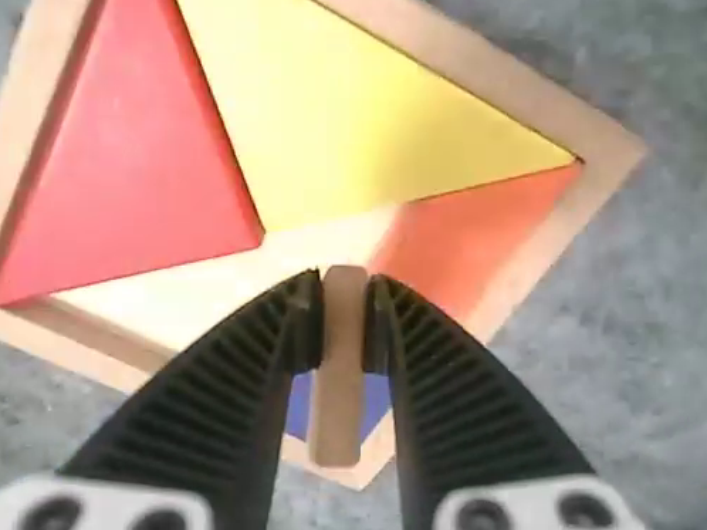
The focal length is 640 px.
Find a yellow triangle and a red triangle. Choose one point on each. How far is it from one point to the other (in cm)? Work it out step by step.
Yellow triangle: pixel (341, 125), depth ~ 13.4 cm
Red triangle: pixel (136, 188), depth ~ 14.2 cm
Gap across the image ~ 4.7 cm
Depth gap = 14.2 - 13.4 = 0.8 cm
Total distance = sqrt(gap across the image**2 + depth gap**2) = sqrt(4.7**2 + 0.8**2) = 4.8 cm
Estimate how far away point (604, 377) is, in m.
0.171
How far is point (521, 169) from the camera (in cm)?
13.7
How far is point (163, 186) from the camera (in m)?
0.141
